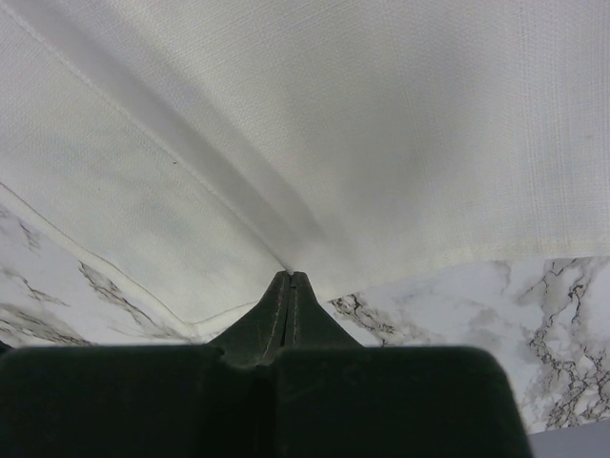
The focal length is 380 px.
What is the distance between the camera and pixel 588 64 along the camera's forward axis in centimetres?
11.7

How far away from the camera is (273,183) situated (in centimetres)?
15.0

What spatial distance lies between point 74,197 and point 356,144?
0.120 m

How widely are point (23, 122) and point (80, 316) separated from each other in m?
0.116

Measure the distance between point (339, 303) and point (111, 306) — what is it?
12.4 centimetres

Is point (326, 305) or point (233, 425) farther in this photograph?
point (326, 305)

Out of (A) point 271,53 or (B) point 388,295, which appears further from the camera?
(B) point 388,295

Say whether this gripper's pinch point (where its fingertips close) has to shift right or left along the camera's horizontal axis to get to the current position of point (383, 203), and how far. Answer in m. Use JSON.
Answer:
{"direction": "right", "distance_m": 0.037}

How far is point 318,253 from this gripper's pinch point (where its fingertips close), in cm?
2.8

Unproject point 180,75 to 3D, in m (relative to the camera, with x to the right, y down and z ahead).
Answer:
(-0.043, -0.052, 0.125)

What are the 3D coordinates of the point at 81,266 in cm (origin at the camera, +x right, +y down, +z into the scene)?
(-11.2, 1.8, 18.4)

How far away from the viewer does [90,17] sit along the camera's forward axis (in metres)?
0.115

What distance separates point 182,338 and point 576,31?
0.224 meters

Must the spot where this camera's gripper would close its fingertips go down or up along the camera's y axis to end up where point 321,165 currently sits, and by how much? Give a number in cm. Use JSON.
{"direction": "up", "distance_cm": 4.5}

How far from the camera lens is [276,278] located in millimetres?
136

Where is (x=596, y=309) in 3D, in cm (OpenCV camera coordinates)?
(15.1, 4.1, 19.3)

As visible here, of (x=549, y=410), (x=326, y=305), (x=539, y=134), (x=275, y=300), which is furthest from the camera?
(x=549, y=410)

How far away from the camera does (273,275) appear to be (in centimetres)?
18.2

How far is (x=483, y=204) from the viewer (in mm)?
153

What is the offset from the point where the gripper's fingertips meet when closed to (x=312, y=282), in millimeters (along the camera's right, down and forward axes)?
(8, 6, 36)

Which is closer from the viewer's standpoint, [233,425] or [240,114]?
[233,425]

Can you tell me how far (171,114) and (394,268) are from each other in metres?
0.116

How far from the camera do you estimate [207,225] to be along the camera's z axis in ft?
0.541

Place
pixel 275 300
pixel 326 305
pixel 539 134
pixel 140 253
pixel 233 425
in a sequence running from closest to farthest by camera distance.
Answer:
pixel 233 425, pixel 275 300, pixel 539 134, pixel 140 253, pixel 326 305

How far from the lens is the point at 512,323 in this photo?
0.202 m

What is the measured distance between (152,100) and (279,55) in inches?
1.88

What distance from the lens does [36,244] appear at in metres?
0.176
